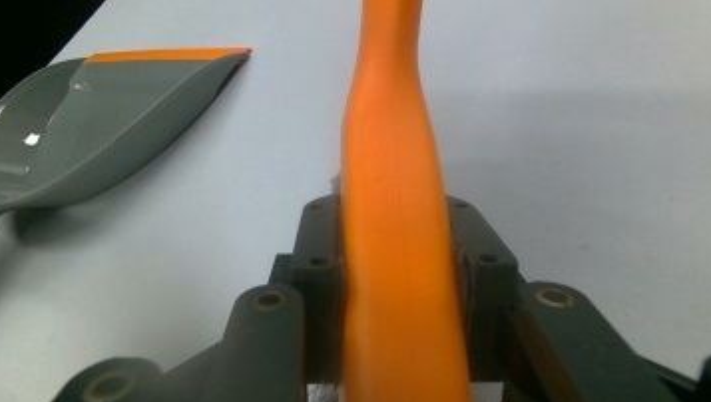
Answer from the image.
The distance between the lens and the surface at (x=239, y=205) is 19.6 cm.
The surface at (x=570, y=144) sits 15.0 cm from the camera.
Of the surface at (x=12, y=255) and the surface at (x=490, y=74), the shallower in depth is the surface at (x=490, y=74).
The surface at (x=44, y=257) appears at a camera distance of 23.4 cm.
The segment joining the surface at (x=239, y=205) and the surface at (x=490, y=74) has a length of 12.3 cm.
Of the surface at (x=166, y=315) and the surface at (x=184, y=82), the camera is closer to the surface at (x=166, y=315).
